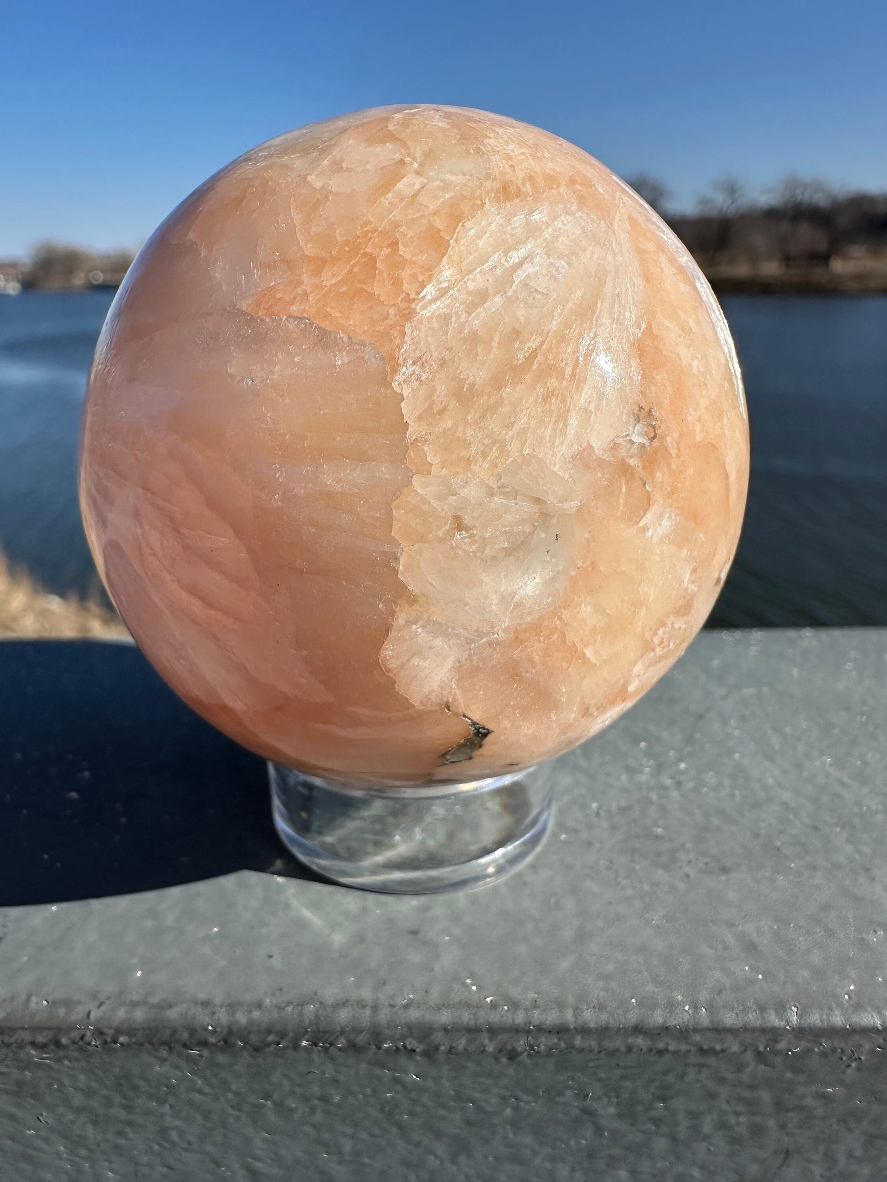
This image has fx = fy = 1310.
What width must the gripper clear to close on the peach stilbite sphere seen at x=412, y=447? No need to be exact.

69 mm

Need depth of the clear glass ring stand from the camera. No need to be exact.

164 mm

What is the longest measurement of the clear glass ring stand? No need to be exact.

34 mm

